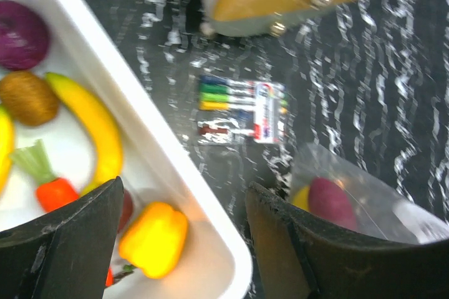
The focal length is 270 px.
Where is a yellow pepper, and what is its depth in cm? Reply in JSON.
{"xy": [154, 240], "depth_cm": 30.8}
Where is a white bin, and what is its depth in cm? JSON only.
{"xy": [139, 118], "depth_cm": 22.9}
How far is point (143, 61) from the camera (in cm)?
37.2
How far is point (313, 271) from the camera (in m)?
0.066
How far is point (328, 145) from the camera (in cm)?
45.4
